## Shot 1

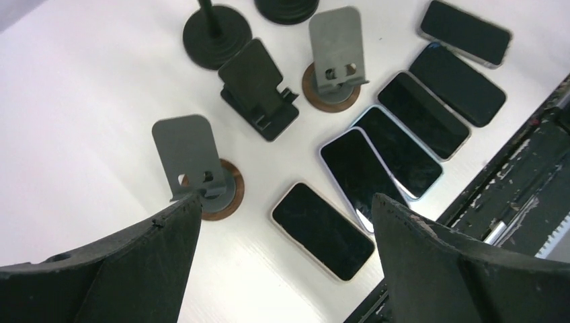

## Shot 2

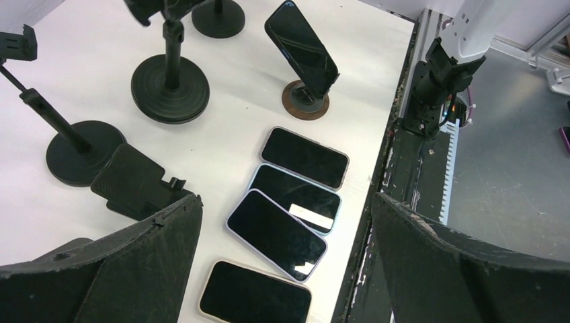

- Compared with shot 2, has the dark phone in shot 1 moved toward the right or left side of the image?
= right
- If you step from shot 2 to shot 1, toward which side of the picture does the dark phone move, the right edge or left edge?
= right edge
